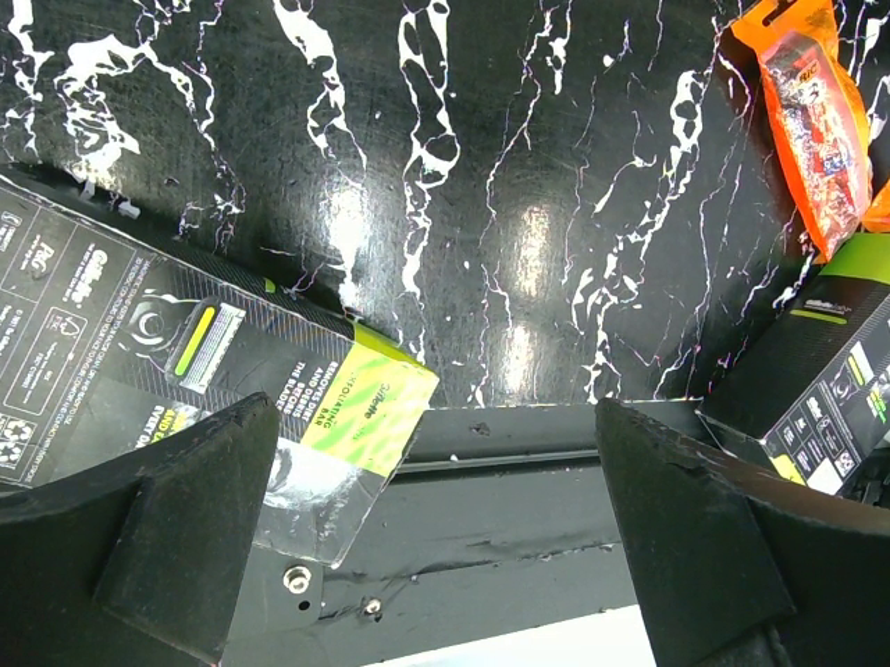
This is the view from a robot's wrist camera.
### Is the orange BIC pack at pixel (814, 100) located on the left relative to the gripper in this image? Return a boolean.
false

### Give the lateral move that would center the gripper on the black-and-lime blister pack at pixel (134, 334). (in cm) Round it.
Something like 11cm left.

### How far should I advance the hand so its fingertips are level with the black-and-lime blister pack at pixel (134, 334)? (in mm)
The black-and-lime blister pack at pixel (134, 334): 40mm.

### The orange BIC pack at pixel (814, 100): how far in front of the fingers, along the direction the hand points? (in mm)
Roughly 230mm ahead of the tips.

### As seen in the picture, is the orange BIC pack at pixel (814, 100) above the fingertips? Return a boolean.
True.

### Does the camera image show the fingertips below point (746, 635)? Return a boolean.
False.

